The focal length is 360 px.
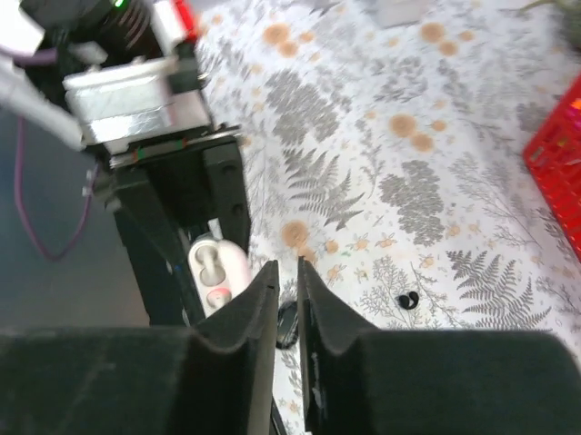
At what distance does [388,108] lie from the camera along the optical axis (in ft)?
1.85

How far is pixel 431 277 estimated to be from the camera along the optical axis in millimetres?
487

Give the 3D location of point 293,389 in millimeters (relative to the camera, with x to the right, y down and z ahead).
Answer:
(4, 228, 469)

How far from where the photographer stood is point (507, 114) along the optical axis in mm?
539

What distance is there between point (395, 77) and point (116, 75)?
1.709ft

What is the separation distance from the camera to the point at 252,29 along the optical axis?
0.64m

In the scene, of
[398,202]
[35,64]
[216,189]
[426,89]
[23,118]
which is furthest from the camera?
[23,118]

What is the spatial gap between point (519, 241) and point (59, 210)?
2.314 ft

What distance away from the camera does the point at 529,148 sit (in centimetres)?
48.6

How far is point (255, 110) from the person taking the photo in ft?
1.95

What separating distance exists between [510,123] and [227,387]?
0.62 metres

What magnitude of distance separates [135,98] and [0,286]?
59.2cm

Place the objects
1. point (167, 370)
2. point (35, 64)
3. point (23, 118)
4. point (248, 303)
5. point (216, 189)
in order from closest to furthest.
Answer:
point (167, 370) → point (248, 303) → point (216, 189) → point (35, 64) → point (23, 118)

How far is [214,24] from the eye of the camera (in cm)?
65.4

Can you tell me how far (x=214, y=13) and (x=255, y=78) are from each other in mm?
172

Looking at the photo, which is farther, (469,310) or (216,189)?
(469,310)

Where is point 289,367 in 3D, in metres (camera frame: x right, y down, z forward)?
(-0.001, 0.202, 0.477)

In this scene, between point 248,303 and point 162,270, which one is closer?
point 248,303

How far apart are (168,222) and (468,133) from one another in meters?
0.48

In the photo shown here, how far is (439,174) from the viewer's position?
52.6cm

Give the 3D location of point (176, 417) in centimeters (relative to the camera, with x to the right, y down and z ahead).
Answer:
(-0.9, 1.7, 2.9)

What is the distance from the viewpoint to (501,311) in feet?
1.52
